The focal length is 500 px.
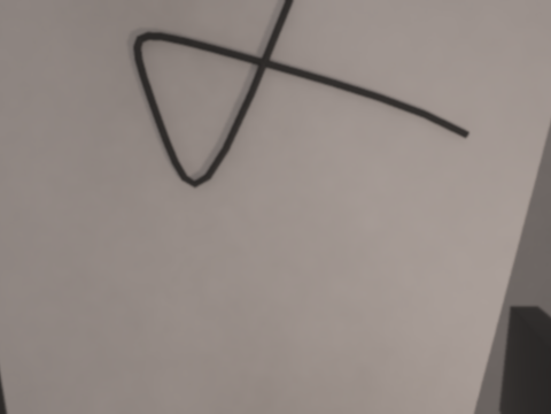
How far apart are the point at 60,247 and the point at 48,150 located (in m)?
0.060

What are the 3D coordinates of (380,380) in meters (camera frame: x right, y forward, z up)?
(0.072, 0.333, -0.118)

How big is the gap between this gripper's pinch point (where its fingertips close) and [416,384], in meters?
0.275

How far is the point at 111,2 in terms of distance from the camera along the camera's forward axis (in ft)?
0.948

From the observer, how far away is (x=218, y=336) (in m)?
0.327

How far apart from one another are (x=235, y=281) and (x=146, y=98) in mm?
124

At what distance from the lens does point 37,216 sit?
0.311 meters

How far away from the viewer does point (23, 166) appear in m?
0.306

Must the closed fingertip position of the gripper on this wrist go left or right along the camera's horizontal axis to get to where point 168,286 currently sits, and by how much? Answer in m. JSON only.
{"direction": "left", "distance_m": 0.063}

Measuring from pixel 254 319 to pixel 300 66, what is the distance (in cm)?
16.2

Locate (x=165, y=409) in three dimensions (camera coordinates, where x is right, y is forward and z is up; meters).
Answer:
(-0.072, 0.336, -0.135)

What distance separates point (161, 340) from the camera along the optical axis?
0.327 metres

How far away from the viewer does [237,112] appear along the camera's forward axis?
30.0 cm

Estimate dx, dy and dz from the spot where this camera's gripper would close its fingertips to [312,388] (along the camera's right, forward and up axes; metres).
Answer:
(0.030, 0.239, -0.093)

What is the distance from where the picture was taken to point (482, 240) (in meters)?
0.316

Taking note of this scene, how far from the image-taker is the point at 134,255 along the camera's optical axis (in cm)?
31.6

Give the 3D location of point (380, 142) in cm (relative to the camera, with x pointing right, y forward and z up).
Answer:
(6.5, 30.4, 4.0)

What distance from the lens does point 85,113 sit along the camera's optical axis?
0.300m

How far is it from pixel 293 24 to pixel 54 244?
196 millimetres

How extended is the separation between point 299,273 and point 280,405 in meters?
0.094

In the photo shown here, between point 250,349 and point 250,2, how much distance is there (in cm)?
21.5
